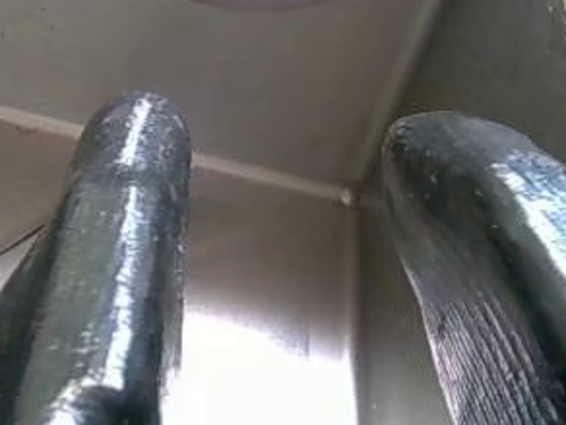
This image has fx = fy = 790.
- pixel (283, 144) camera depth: 18 inches.
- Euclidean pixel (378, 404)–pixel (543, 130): 7 inches.
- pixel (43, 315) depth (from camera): 2 inches.
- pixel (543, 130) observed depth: 10 inches.
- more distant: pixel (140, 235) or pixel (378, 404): Pixel (378, 404).
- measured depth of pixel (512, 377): 3 inches.
